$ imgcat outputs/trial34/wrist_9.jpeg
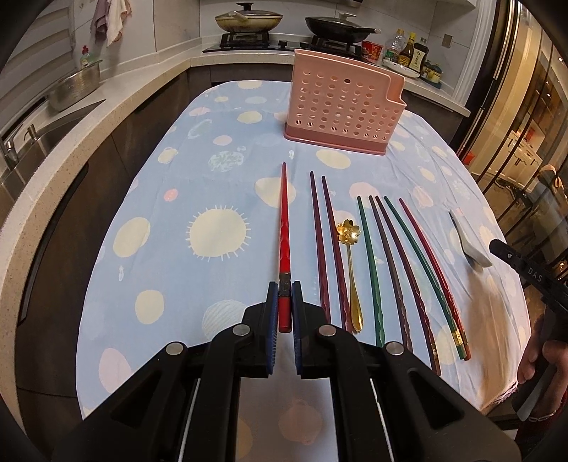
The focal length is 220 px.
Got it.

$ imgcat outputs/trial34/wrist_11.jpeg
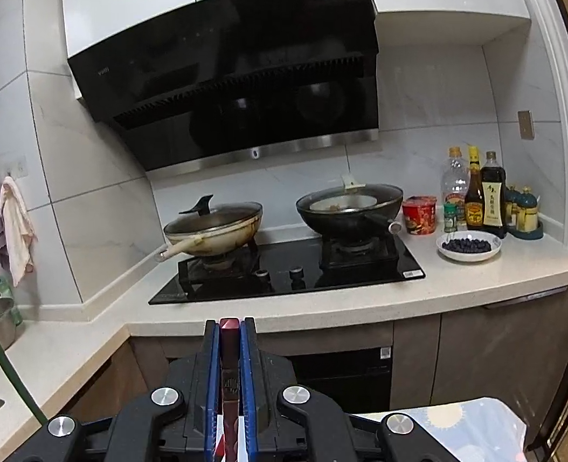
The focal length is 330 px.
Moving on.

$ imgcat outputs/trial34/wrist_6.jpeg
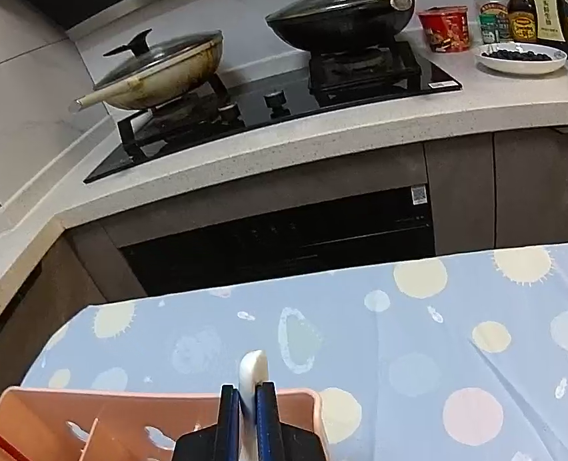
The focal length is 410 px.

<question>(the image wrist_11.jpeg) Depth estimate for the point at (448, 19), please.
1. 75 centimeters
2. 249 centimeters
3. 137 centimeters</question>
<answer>1.</answer>
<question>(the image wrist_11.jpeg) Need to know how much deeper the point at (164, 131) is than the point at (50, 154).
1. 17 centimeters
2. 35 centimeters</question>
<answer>2.</answer>
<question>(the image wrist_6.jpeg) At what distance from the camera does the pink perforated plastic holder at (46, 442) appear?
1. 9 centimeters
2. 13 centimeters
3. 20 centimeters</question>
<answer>3.</answer>
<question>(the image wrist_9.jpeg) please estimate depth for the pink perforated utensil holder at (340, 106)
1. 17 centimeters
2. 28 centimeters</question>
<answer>2.</answer>
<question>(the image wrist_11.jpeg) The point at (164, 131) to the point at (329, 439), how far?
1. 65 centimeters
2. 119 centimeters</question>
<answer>2.</answer>
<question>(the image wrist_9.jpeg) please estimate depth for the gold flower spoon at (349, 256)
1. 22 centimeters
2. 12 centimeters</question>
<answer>1.</answer>
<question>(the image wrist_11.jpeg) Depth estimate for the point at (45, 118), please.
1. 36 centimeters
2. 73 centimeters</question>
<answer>2.</answer>
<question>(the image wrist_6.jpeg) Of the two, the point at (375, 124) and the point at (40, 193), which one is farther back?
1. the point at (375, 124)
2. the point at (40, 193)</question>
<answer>2.</answer>
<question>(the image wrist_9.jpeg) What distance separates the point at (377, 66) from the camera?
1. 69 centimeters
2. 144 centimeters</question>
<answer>1.</answer>
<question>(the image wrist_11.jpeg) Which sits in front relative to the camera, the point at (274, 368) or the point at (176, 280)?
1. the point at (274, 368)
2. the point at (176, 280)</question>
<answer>1.</answer>
